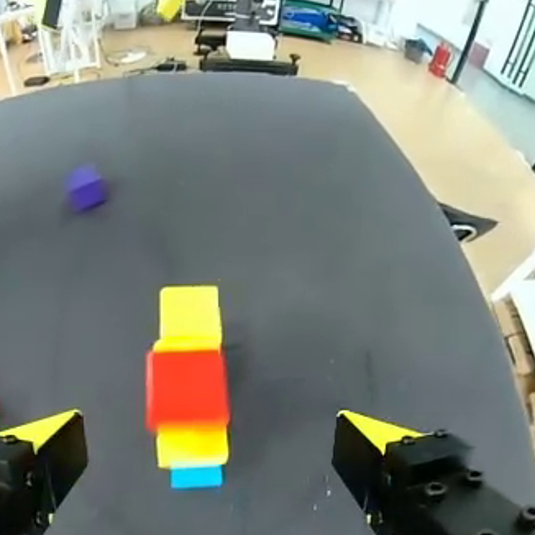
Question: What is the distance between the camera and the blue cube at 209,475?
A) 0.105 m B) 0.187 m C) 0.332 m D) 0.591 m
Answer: B

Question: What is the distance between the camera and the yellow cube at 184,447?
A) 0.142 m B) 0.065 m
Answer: A

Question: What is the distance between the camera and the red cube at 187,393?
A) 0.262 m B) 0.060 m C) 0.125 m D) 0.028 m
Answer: C

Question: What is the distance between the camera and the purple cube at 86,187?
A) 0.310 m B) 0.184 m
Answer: A

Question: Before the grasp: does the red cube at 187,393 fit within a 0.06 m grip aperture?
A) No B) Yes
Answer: B

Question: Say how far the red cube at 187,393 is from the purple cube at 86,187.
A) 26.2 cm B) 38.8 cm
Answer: A

